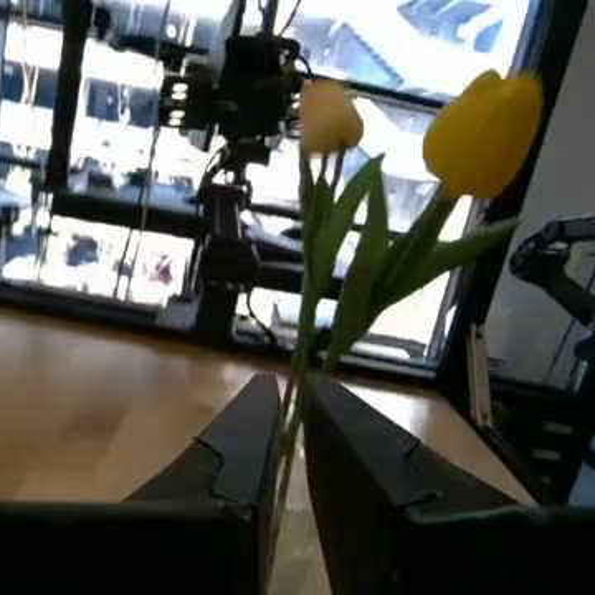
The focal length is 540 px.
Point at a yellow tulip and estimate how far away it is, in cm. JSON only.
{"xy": [481, 129], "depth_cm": 19.2}
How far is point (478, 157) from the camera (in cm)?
19.6
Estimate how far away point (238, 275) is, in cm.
76.5
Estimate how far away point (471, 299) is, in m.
0.82
